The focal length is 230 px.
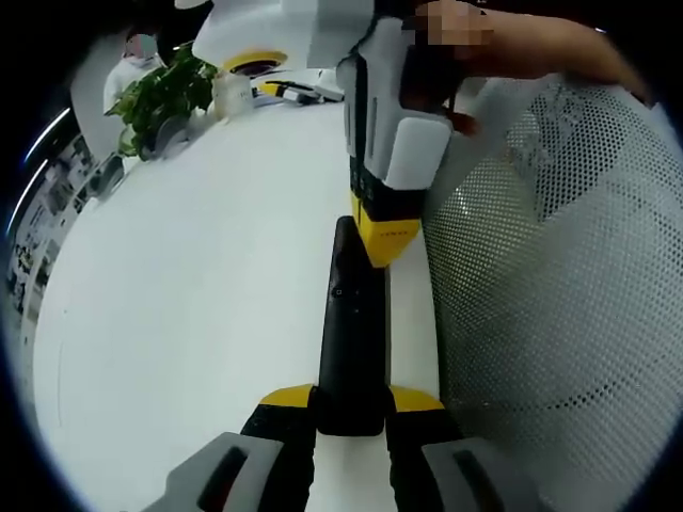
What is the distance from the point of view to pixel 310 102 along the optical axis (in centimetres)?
37.4

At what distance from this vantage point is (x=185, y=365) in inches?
4.94

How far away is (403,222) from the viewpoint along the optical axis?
4.28 inches

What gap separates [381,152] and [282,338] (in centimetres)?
12.5

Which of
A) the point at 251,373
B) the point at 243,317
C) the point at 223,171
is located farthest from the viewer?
the point at 223,171

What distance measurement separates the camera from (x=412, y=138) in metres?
0.07

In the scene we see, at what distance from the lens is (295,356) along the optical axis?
0.13 metres

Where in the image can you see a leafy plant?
[160, 96]

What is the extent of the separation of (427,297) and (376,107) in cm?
12.5

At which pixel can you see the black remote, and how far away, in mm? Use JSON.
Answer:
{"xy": [352, 320], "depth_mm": 137}

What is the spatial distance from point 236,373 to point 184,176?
32.5 cm

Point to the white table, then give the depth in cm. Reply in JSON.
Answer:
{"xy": [192, 320], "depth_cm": 14.5}

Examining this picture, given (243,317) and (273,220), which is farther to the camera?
(273,220)

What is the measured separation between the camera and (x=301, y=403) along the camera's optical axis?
0.275 ft

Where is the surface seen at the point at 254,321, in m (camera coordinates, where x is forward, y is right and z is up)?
(0.147, -0.070, -0.034)

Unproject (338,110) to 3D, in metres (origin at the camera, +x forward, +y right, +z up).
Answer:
(0.352, -0.029, 0.313)

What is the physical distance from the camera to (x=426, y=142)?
0.224 feet

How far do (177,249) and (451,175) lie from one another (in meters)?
0.28

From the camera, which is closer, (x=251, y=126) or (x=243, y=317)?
(x=243, y=317)

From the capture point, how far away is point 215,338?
139 mm
